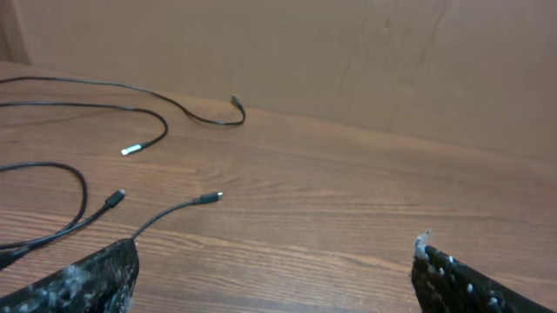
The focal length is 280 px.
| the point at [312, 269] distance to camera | 33.7 cm |
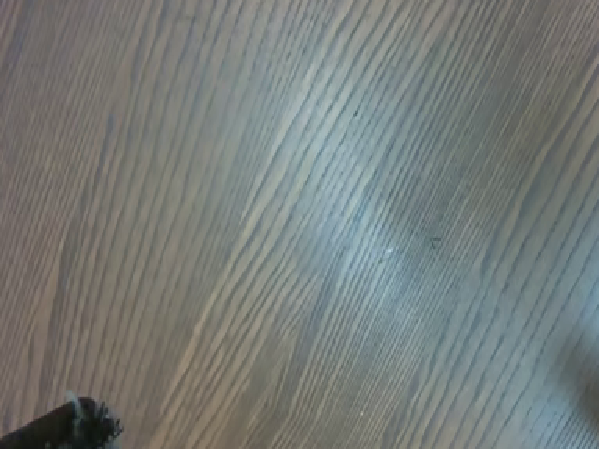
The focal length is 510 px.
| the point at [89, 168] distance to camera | 40.0 cm |
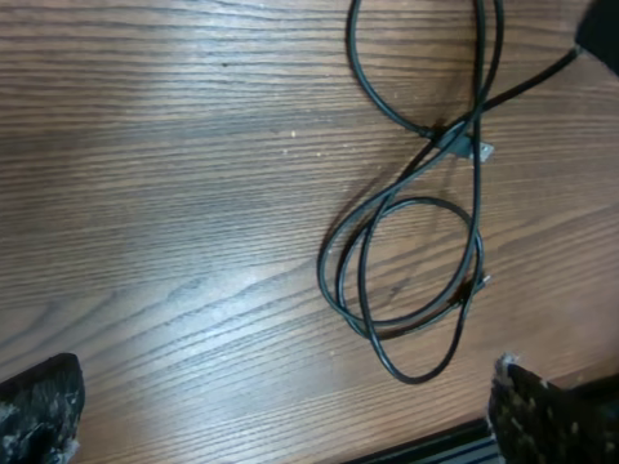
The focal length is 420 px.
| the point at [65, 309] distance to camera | 22.7 cm |
